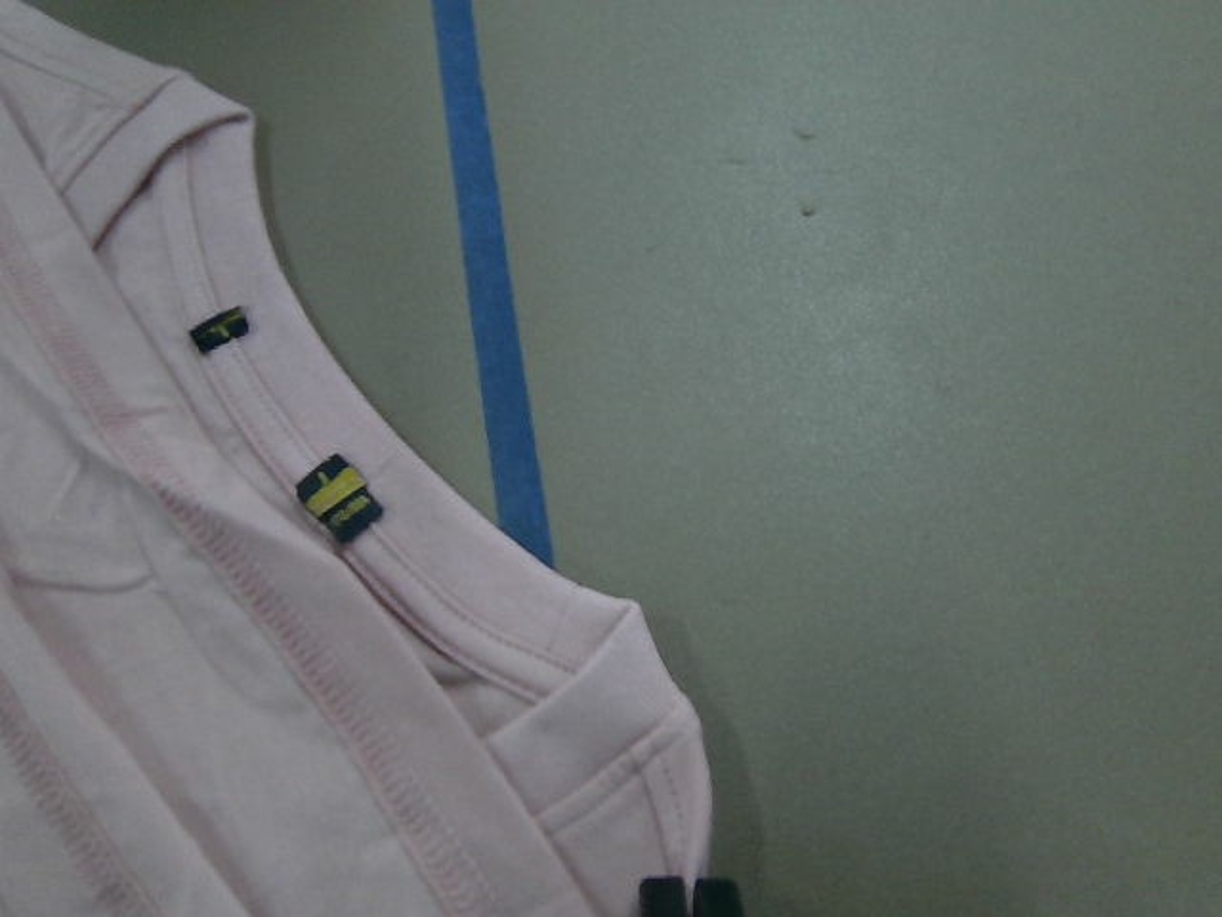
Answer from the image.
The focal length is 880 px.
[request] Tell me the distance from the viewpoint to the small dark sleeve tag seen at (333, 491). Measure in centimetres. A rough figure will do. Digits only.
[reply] 18
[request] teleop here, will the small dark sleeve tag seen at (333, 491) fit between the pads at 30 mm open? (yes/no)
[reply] Yes
